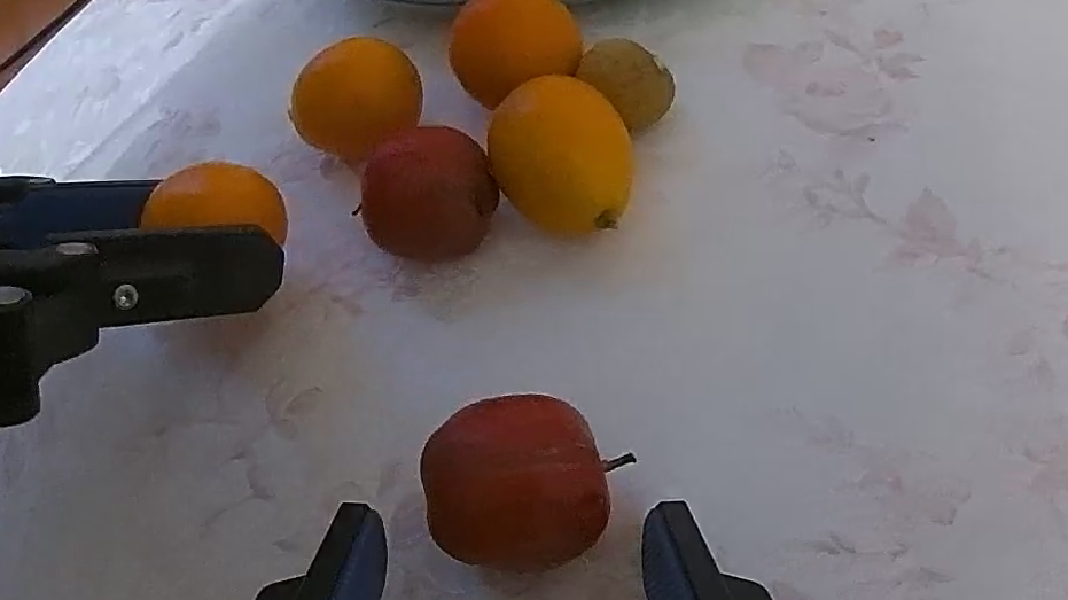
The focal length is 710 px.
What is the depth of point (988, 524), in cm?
11.2
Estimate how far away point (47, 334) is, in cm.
9.5
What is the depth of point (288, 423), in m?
0.16
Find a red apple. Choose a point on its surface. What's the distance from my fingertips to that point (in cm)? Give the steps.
Where the fingertips would meet: at (521, 536), depth ≈ 12.9 cm
Red apple: at (513, 482), depth ≈ 11.1 cm
Ahead = object depth - fingertip depth = 11.1 - 12.9 = -1.8 cm
Right of the fingertips ≈ -0.1 cm
Down from the fingertips ≈ -1.4 cm
Total distance = sqrt(ahead^2 + right^2 + down^2) = sqrt((-1.8)^2 + (-0.1)^2 + (-1.4)^2) = 2.3 cm
